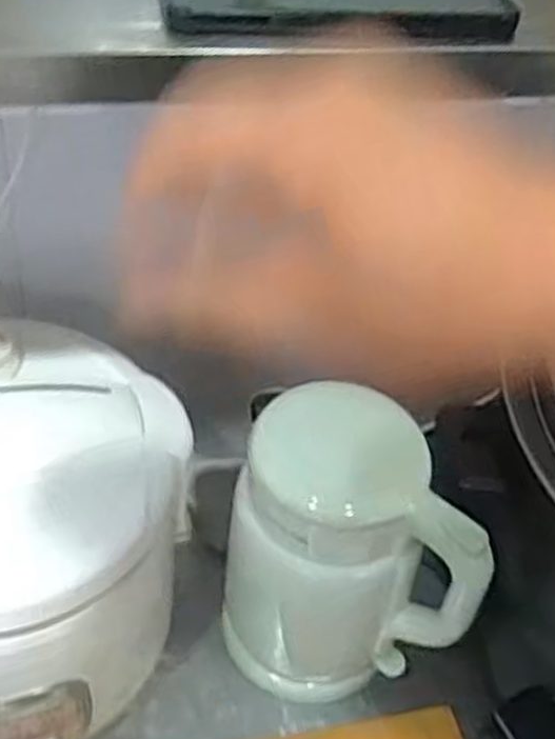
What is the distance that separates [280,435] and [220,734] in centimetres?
26.9

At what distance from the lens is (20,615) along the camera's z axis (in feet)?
1.747

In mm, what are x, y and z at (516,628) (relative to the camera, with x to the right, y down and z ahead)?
(207, 224, 776)

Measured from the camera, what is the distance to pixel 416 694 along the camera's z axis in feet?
2.392

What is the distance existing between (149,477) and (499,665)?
41.0 cm

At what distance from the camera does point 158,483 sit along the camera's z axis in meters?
0.577

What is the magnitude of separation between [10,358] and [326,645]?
34.1 cm

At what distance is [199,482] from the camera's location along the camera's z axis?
85.6 cm

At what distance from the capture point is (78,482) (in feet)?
1.827

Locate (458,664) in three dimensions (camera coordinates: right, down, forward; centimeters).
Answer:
(14.9, 24.3, 73.8)

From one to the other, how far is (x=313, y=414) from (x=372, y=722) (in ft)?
0.894

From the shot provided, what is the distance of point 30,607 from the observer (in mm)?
535

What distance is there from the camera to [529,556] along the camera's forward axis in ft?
2.419

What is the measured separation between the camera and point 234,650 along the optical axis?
742 millimetres

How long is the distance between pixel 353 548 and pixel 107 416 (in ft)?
0.662

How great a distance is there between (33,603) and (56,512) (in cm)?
5.6

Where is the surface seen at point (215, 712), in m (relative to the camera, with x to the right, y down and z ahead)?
(-0.053, 0.281, 0.725)

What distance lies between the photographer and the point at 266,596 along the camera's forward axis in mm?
696
